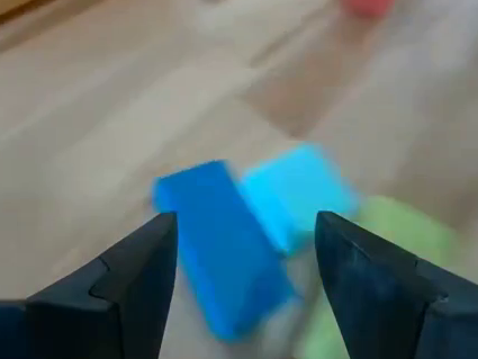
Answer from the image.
Say the move that gets the fingers lined up with the red block at (366, 1).
Right 8.5 cm and up 7.5 cm.
What forward advance puts the fingertips level with the red block at (366, 1)?
15.9 cm.
